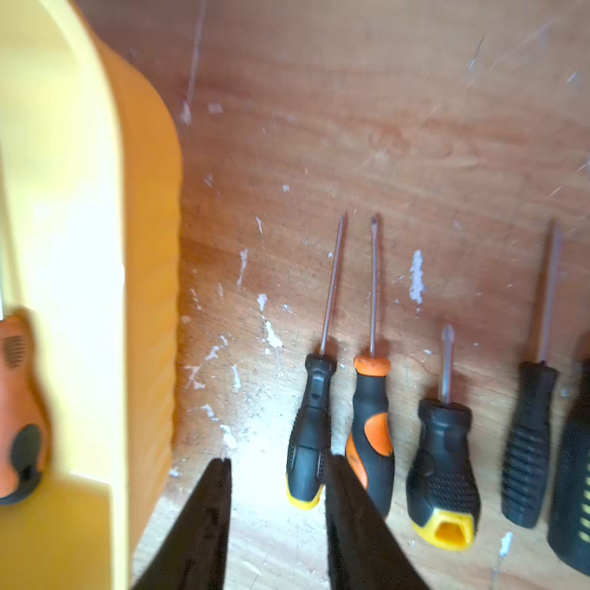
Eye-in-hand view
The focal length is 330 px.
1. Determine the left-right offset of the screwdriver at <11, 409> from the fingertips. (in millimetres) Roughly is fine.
left 147 millimeters
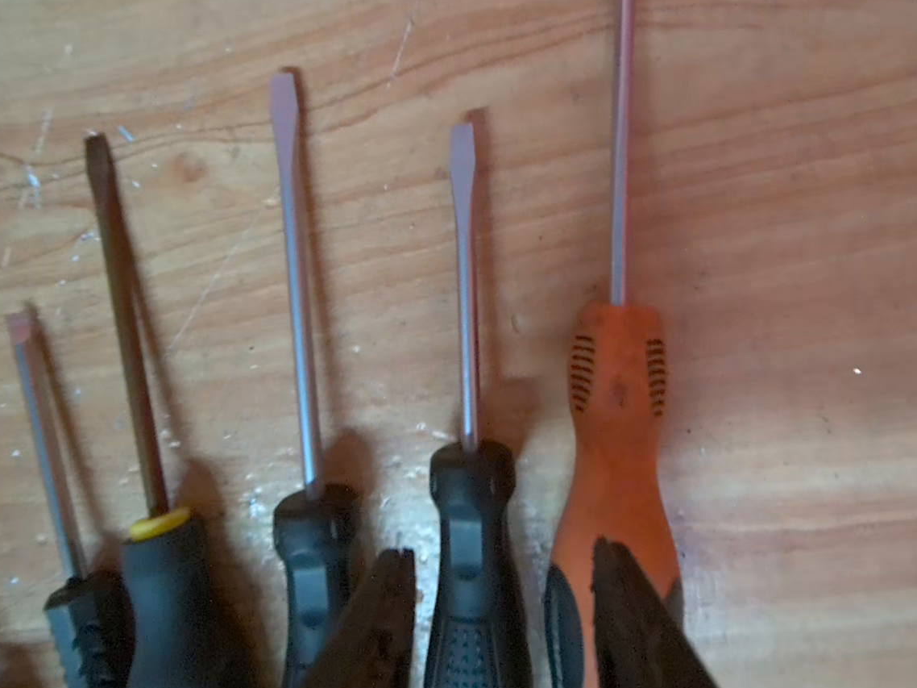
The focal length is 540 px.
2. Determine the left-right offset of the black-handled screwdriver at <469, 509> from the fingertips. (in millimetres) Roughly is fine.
left 9 millimeters
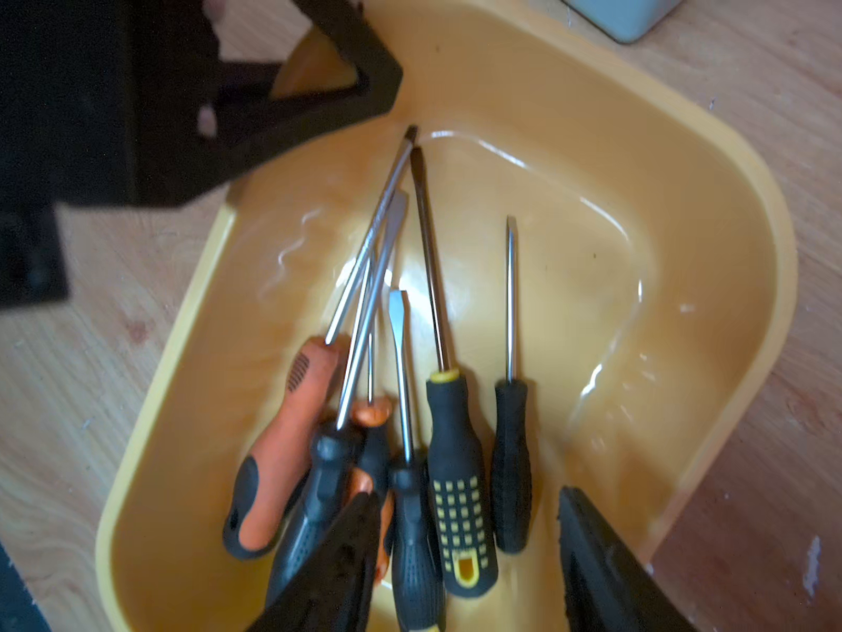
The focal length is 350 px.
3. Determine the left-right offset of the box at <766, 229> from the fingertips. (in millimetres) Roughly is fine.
right 82 millimeters
